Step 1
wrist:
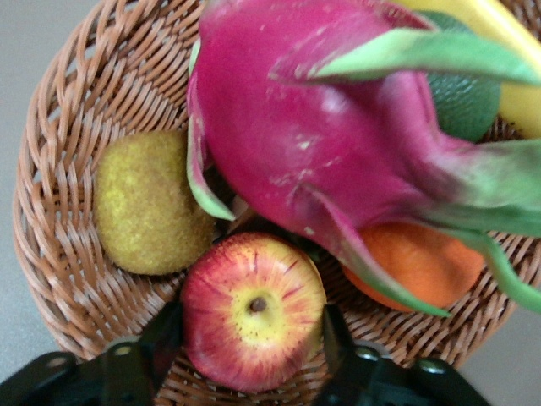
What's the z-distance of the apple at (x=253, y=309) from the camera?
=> about 5.7 inches
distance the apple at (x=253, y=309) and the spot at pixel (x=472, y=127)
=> about 5.5 inches
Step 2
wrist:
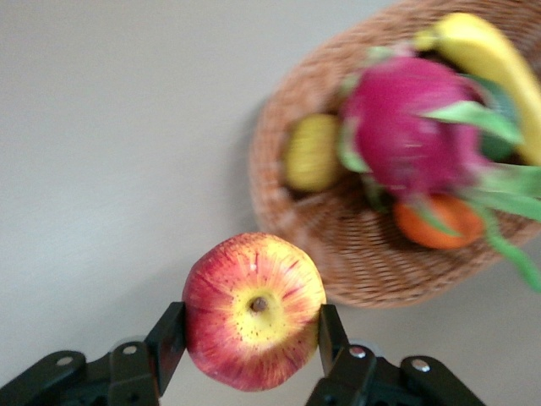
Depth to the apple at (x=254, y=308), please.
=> about 5.6 inches
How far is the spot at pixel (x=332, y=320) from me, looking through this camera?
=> about 5.5 inches
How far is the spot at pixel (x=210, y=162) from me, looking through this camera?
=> about 12.8 inches
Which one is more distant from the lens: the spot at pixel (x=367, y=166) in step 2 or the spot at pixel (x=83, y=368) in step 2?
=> the spot at pixel (x=367, y=166) in step 2
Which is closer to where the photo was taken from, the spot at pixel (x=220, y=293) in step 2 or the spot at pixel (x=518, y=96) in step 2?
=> the spot at pixel (x=220, y=293) in step 2
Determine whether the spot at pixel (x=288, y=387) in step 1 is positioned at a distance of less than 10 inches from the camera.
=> yes
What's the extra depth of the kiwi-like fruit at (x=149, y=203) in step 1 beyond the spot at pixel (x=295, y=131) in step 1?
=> about 1.0 inches
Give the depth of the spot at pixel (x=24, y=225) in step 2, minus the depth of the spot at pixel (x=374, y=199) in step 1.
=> 7.3 inches
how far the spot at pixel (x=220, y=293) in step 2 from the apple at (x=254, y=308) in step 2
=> about 0.7 inches
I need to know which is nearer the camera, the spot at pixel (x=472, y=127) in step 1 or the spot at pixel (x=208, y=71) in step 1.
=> the spot at pixel (x=208, y=71) in step 1
